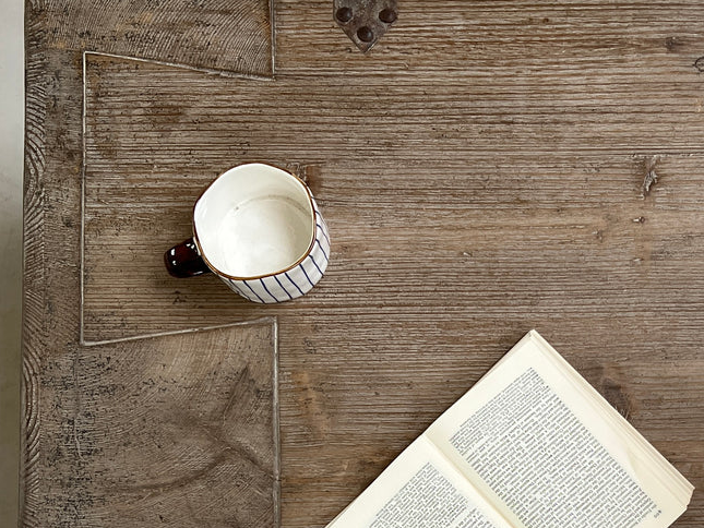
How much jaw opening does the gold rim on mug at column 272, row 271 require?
Approximately 84 mm.
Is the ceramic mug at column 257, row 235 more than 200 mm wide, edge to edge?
No.
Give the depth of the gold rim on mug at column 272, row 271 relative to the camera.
Approximately 992 mm.
